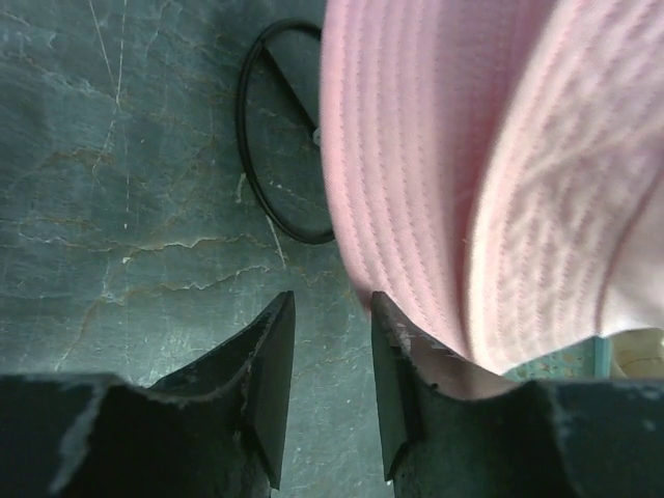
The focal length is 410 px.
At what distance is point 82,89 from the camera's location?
6.02 inches

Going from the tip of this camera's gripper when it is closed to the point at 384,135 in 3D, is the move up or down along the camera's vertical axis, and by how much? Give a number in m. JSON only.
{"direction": "up", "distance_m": 0.055}

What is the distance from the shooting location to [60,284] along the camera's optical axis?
0.149 m

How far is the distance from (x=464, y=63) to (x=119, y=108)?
0.135 metres

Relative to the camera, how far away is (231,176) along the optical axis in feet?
0.707

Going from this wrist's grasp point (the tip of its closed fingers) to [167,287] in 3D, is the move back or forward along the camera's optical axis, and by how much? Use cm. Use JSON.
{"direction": "forward", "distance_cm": 3.7}

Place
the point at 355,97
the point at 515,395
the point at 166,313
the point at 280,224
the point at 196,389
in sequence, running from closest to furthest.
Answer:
the point at 515,395
the point at 196,389
the point at 355,97
the point at 166,313
the point at 280,224

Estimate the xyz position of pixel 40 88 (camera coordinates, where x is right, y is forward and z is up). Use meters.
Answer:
(-0.105, 0.142, 0.056)

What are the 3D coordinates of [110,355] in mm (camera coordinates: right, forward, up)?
(-94, 165, -44)

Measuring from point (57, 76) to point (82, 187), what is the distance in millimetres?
40

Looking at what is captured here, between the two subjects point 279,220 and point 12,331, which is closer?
point 12,331

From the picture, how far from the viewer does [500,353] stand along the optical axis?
0.161 m

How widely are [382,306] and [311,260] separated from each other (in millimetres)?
154

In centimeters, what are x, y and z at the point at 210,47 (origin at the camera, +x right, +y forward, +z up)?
(-6.4, 20.0, 10.0)

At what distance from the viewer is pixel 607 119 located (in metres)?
0.114

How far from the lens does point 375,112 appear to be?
0.128 meters

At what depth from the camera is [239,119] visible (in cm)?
21.6

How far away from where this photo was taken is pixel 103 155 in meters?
0.160

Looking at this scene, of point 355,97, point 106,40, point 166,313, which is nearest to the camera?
point 355,97

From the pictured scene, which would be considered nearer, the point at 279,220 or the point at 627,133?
the point at 627,133

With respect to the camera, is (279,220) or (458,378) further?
(279,220)

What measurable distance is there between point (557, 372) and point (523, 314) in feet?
1.028

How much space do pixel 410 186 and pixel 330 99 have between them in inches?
1.50

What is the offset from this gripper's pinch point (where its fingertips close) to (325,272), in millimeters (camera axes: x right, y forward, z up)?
(-7, 142, 2)

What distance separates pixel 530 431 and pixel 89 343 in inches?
6.69

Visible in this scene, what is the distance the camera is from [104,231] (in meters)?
0.161

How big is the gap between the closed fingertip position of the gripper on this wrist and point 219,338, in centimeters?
9.2
